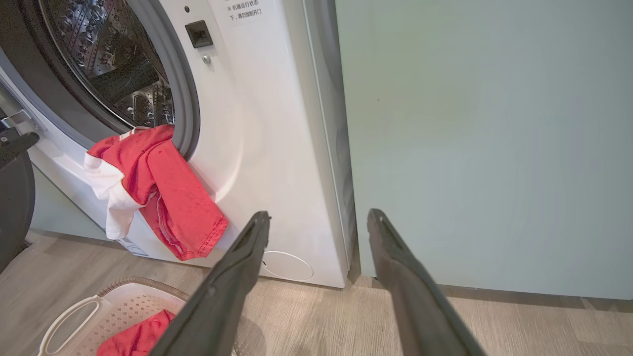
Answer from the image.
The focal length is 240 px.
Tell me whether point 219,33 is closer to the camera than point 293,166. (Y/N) Y
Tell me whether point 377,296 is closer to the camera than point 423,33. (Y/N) N
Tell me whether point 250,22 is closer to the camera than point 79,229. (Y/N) Y
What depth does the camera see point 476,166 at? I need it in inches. ~9.6 in
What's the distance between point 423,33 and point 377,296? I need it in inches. ~18.5 in
